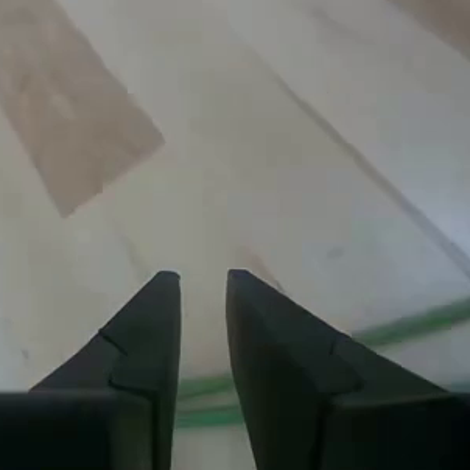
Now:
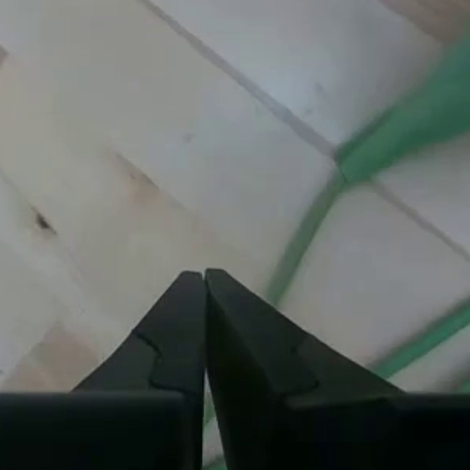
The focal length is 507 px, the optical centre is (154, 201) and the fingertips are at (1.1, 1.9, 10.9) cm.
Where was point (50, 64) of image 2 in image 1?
[203, 157]
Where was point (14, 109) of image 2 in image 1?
[159, 193]
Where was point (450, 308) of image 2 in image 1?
out of view
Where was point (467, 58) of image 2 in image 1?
out of view
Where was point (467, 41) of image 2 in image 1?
out of view
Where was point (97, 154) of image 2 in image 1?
[231, 254]
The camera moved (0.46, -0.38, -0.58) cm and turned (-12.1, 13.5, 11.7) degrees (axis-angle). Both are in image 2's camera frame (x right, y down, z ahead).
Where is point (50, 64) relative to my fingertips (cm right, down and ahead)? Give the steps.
Same point in image 1: (203, 157)
Lens distortion: small
Without the rotation = (203, 157) rotated by (12.1, -13.5, -11.7) degrees = (61, 48)
Shift in y = 48 - 64 = -16 px
Pixels from centre = 48 - 201 = -153 px
Depth = (focal length * move down - pixels from centre * move ahead) / shift = (507 * (-0.38) - (-153) * (-0.58)) / (-16) = (-192.66 - 88.74) / (-16) = -281.4 / (-16) = 17.6 cm
Right of the camera = (x - centre x) * depth / focal length = (50 - 154) * 17.6 / 507 = -3.6 cm
Down from the camera = (y - centre y) * depth / focal length = (64 - 201) * 17.6 / 507 = -4.8 cm
Offset = (right, down, depth) - fingertips = (-3.6, -4.8, 17.6) - (1.1, 1.9, 10.9) = (-4.7, -6.7, 6.7) cm
Between the fingers? no
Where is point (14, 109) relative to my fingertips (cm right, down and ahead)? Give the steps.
Same point in image 1: (159, 193)
Lens distortion: small
Without the rotation = (159, 193) rotated by (12.1, -13.5, -11.7) degrees = (23, 94)
Shift in y = 94 - 109 = -15 px
Pixels from centre = 94 - 201 = -107 px
Depth = (focal length * move down - pixels from centre * move ahead) / shift = (507 * (-0.38) - (-107) * (-0.58)) / (-15) = (-192.66 - 62.06) / (-15) = -254.72 / (-15) = 17.0 cm
Right of the camera = (x - centre x) * depth / focal length = (14 - 154) * 17.0 / 507 = -4.7 cm
Down from the camera = (y - centre y) * depth / focal length = (109 - 201) * 17.0 / 507 = -3.1 cm
Offset = (right, down, depth) - fingertips = (-4.7, -3.1, 17.0) - (1.1, 1.9, 10.9) = (-5.8, -5.0, 6.1) cm
Between the fingers? no
